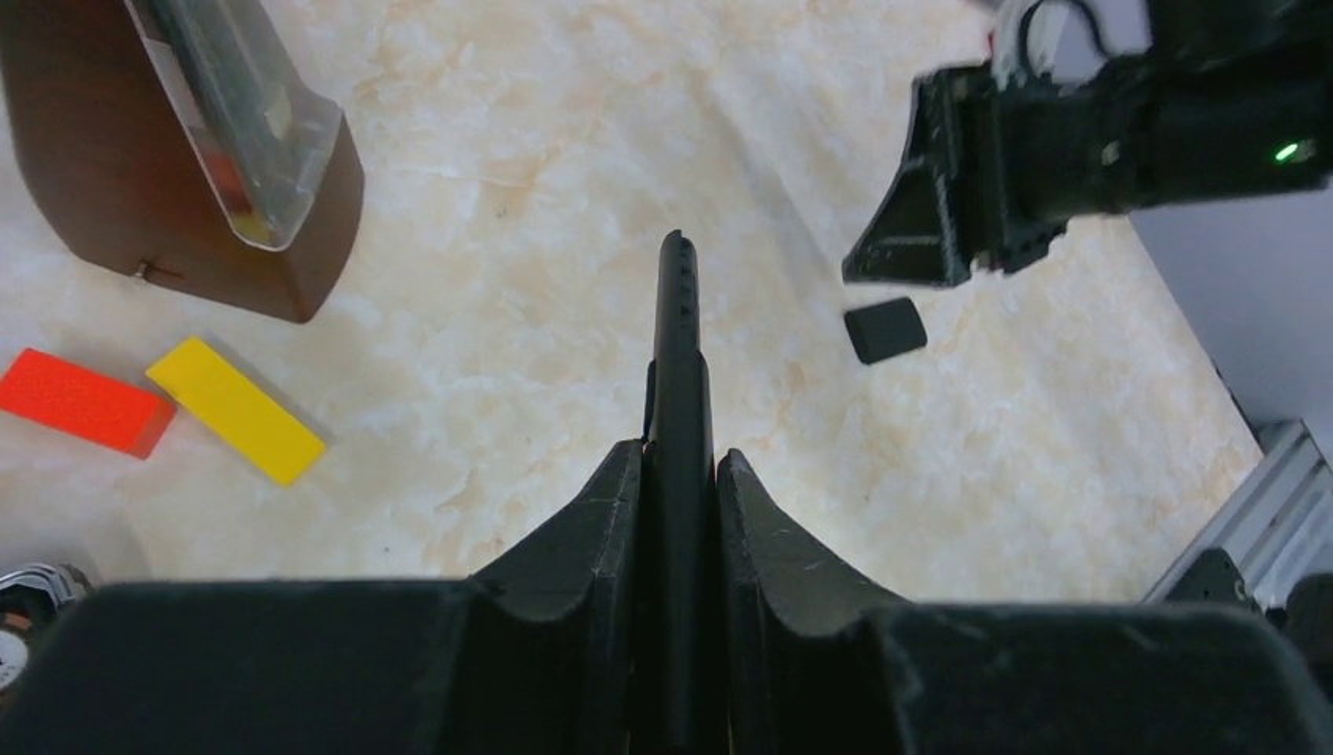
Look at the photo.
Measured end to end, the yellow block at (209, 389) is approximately 75 millimetres.
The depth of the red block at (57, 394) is 264 millimetres.
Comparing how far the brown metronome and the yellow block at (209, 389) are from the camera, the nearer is the brown metronome.
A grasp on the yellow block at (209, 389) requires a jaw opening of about 25 millimetres.
